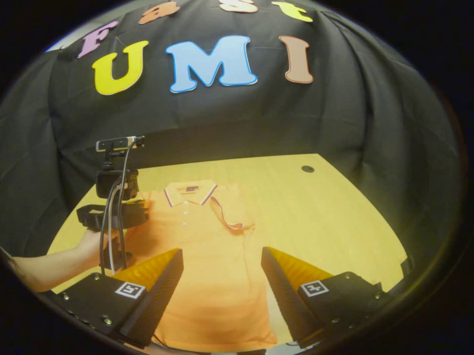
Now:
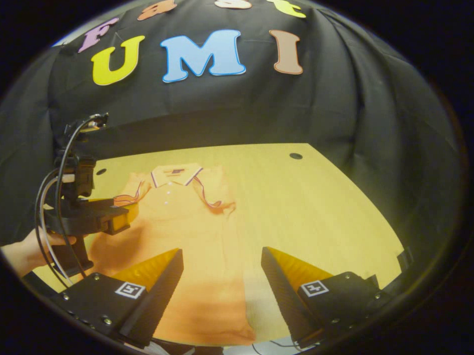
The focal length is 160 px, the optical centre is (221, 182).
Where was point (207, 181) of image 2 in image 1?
[224, 201]
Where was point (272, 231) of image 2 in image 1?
[290, 250]
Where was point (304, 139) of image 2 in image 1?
[314, 149]
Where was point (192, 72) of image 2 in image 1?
[201, 82]
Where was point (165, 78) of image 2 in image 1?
[173, 88]
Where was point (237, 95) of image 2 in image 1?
[249, 106]
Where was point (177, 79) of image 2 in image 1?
[186, 89]
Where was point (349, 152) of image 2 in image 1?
[357, 161]
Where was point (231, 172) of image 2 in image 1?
[246, 188]
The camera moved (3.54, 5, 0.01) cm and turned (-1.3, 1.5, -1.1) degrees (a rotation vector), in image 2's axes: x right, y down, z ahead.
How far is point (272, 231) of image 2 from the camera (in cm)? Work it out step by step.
Same point in image 1: (290, 250)
Lens distortion: too large to triangulate
Depth by eye ≈ 31.4 cm
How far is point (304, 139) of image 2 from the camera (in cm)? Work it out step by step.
Same point in image 1: (314, 149)
Lens distortion: too large to triangulate
Depth by eye ≈ 69.0 cm
